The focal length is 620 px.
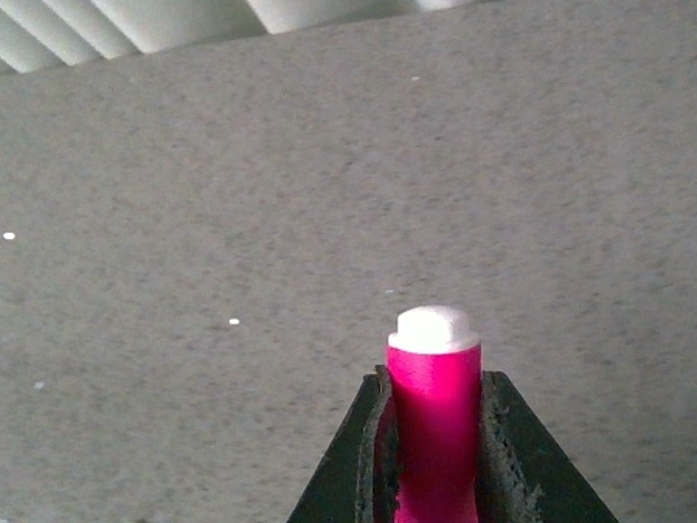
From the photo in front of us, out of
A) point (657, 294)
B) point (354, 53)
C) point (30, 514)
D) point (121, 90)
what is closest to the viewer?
point (657, 294)

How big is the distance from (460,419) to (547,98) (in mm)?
324

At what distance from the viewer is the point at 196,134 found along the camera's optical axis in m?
0.49

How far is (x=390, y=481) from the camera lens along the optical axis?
73 mm

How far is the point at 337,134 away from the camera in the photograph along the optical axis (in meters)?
0.43

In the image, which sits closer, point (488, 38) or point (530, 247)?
point (530, 247)

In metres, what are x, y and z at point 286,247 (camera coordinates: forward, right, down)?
(0.405, -0.040, -0.009)

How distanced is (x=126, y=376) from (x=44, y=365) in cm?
7.7

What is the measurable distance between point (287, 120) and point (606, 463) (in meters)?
0.31

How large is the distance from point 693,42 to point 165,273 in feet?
1.21

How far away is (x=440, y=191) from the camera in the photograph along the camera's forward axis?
1.230ft

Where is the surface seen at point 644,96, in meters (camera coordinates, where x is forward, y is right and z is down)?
(0.346, 0.172, -0.096)

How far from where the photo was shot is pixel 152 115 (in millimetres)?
519

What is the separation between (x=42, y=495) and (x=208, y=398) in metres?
0.13

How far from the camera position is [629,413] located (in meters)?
0.28

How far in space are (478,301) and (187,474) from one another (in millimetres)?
194

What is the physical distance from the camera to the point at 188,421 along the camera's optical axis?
378mm

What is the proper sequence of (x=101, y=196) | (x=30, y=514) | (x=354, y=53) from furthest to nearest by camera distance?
1. (x=101, y=196)
2. (x=354, y=53)
3. (x=30, y=514)

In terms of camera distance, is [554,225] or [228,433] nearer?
[554,225]

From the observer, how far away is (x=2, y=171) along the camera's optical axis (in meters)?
0.57

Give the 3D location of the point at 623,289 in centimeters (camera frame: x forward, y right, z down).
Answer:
(30.4, 13.9, 1.4)

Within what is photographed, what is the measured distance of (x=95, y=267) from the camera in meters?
0.47
